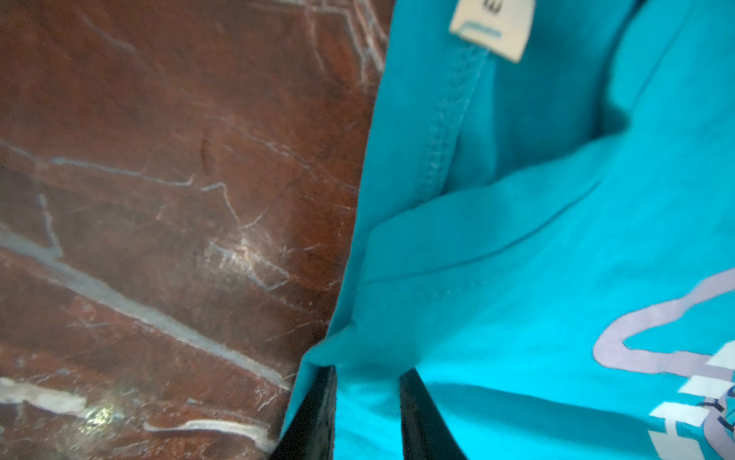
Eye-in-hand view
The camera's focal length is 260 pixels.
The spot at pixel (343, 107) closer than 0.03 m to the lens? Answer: No.
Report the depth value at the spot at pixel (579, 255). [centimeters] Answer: Somewhere near 7.8 cm.
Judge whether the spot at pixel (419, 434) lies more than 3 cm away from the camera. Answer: Yes.
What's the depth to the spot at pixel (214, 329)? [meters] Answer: Roughly 0.086 m from the viewpoint.
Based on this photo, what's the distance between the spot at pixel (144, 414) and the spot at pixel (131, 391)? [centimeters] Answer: Around 1.2 cm, point to point.
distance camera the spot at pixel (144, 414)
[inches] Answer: Roughly 3.9 in.
